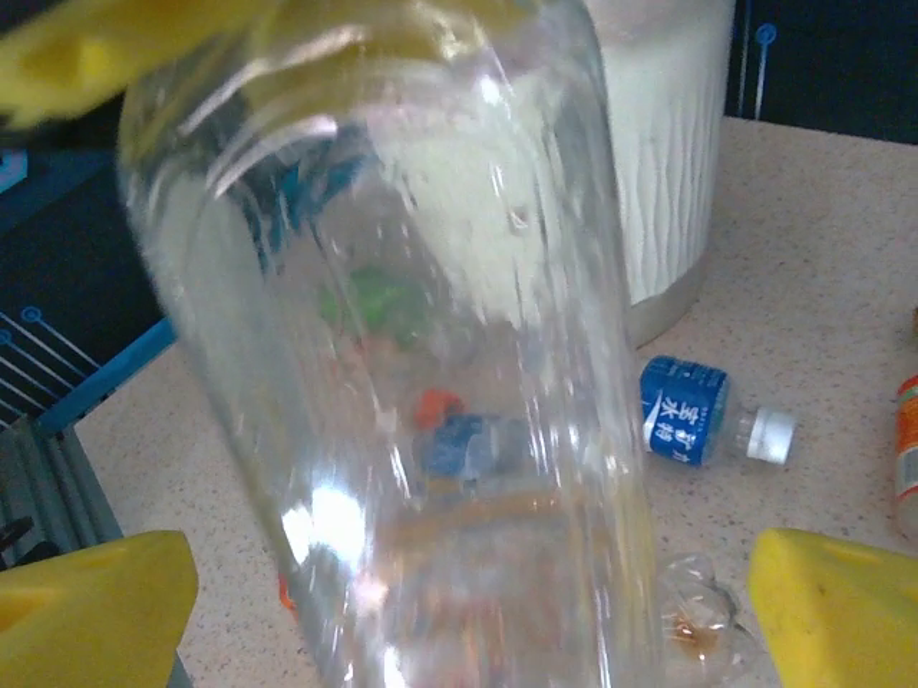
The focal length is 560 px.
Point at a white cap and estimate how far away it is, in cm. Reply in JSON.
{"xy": [772, 429], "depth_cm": 32.1}
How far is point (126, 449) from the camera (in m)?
0.55
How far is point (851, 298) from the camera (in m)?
0.41
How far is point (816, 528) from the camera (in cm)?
32.3
